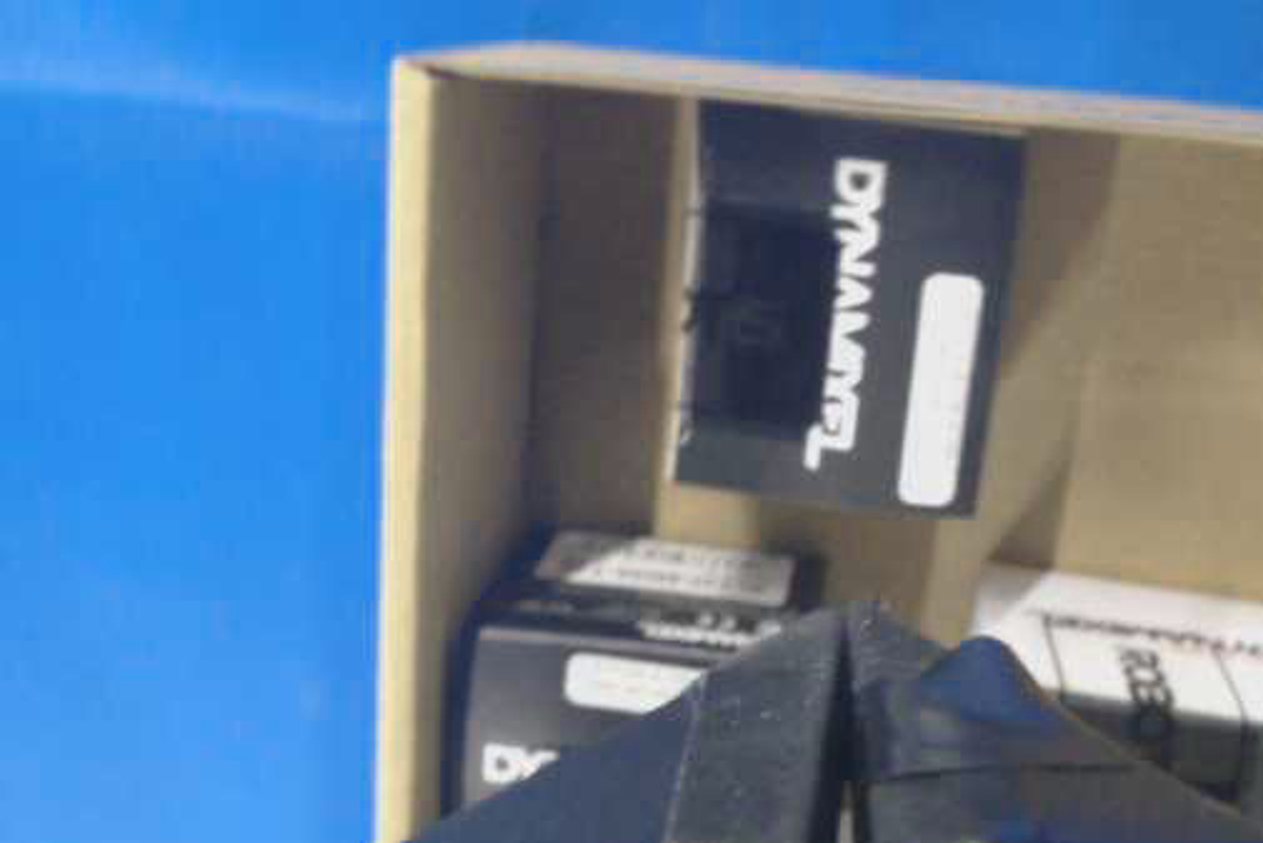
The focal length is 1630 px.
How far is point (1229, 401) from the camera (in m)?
0.290
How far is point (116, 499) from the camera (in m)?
0.317
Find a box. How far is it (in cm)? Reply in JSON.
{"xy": [849, 311], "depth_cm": 23.9}
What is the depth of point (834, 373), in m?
0.242
